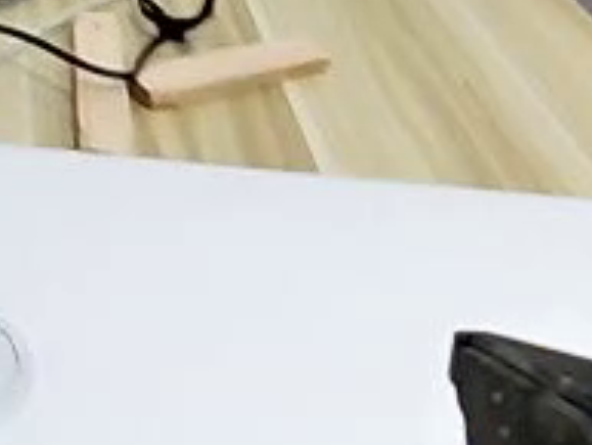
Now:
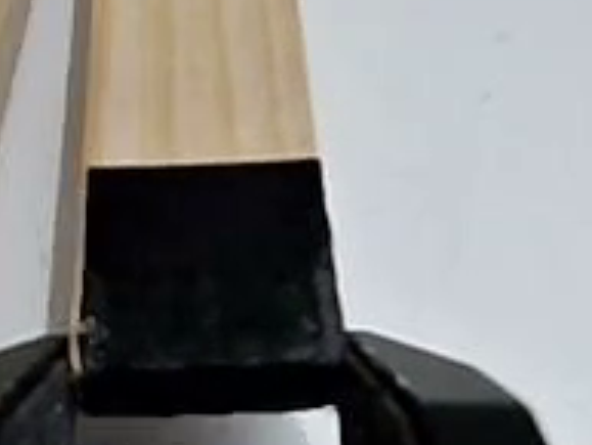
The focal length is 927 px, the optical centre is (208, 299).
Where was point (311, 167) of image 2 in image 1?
out of view
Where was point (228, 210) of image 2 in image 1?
out of view
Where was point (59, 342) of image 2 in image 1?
out of view
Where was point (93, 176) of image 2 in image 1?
out of view
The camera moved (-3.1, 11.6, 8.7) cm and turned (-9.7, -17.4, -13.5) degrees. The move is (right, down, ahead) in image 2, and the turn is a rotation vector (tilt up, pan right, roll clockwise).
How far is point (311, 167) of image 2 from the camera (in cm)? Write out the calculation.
Same point in image 1: out of view, so can't triangulate
Estimated depth ≈ 11.3 cm
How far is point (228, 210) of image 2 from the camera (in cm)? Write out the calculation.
Same point in image 1: out of view, so can't triangulate
Estimated depth ≈ 11.0 cm
